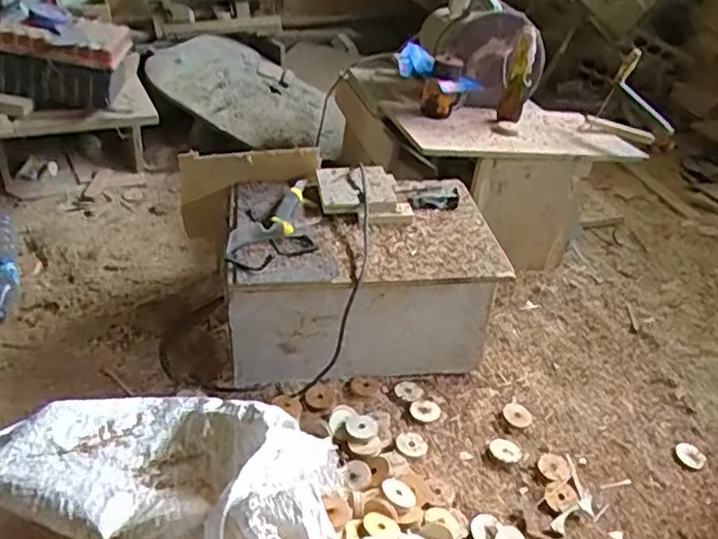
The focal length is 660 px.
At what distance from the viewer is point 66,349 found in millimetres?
1337

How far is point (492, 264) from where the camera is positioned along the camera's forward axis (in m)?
1.135

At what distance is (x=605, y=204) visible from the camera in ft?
6.843

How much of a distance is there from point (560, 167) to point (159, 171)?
1.429 m

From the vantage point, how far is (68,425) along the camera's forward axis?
0.896 meters

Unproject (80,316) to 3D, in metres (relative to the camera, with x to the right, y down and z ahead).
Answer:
(-0.617, 0.104, 1.466)

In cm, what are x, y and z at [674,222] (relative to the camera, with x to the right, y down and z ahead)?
(97.1, -14.4, 204.0)

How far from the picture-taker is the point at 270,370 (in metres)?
1.272

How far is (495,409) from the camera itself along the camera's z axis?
4.063 feet

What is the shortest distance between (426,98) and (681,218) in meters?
0.979

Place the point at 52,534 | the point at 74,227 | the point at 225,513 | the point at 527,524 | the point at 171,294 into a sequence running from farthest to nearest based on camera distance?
the point at 74,227 > the point at 171,294 > the point at 527,524 > the point at 52,534 > the point at 225,513

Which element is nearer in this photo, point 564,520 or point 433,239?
point 564,520

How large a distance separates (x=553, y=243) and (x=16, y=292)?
1.281 m

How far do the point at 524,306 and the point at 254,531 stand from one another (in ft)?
3.489

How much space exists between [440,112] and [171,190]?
1040 mm

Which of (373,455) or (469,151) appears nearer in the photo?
(373,455)

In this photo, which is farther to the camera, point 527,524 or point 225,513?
point 527,524

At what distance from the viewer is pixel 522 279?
5.387 feet

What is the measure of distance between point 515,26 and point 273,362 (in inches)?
41.90

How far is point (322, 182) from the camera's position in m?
1.297

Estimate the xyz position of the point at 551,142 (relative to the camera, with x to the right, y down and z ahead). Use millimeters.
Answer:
(467, -308, 1609)

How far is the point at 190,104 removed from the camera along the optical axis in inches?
94.37

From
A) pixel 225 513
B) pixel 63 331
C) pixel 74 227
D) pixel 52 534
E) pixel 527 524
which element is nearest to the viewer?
pixel 225 513
